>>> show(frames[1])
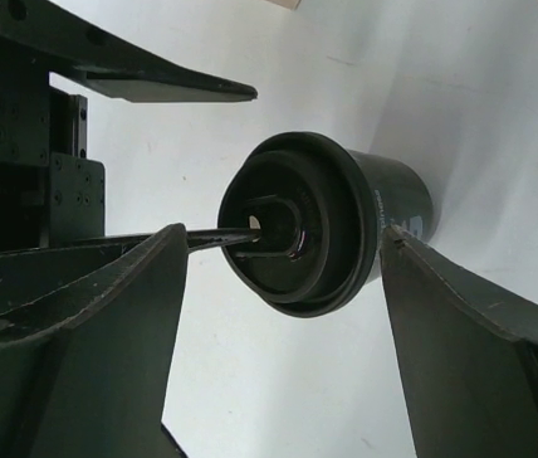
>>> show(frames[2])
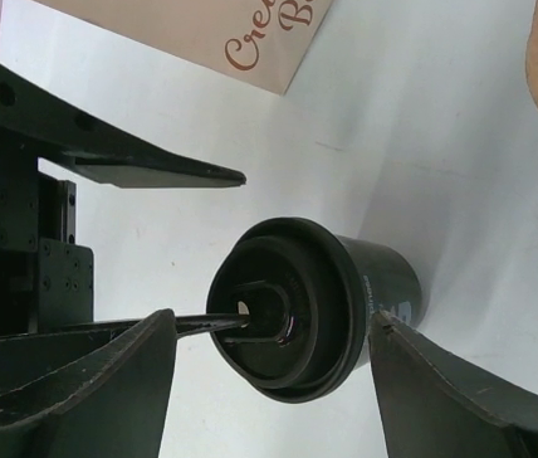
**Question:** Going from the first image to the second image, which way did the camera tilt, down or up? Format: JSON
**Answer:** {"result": "up"}

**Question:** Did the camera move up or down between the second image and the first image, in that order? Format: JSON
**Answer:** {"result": "down"}

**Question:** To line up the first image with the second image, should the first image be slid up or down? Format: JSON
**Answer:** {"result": "down"}

